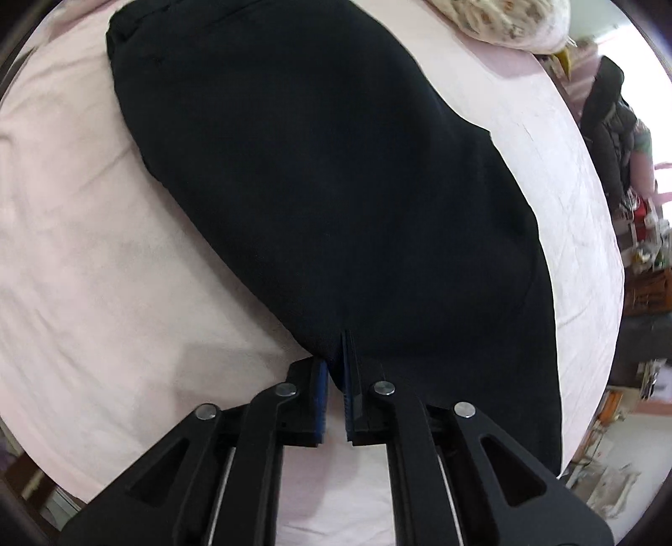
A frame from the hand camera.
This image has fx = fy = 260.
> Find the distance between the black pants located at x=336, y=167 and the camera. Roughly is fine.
It's roughly 16 centimeters from the lens.
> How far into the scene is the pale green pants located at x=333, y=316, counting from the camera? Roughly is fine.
I can't tell, because I don't see any pale green pants.
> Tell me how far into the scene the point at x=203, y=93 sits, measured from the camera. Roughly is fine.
About 13 centimeters.
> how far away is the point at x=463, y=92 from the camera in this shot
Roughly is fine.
It's 27 centimeters away.
